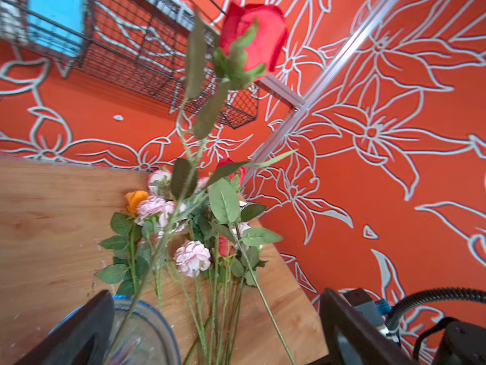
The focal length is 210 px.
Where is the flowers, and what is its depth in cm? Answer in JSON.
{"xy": [189, 256], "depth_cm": 43.9}
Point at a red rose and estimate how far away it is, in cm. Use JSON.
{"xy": [254, 35], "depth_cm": 15.2}
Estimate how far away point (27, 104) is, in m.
0.407
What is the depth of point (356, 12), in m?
0.618
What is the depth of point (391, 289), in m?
0.583
